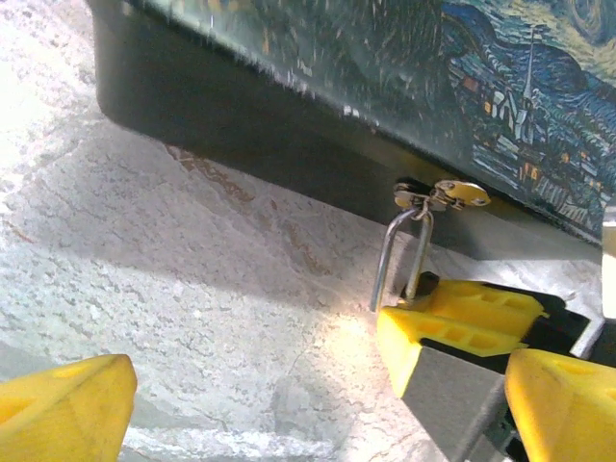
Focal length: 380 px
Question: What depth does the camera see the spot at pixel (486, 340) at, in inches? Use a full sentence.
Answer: From the viewpoint of this photo, the spot at pixel (486, 340) is 6.0 inches away.

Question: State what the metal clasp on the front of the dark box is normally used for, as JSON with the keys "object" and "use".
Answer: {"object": "metal clasp", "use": "keeping the lid of the box closed"}

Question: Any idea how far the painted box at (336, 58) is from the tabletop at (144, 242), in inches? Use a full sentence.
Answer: The segment joining the painted box at (336, 58) and the tabletop at (144, 242) has a length of 4.1 inches.

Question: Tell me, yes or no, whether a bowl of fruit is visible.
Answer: No, there isn't one.

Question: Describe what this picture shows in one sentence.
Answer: A dark box decorated with a swirling blue painted scene sits on a grey stone-like surface, with a metal shackle hanging through its clasp from a yellow and black object, and yellow gripper fingers at the lower edges.

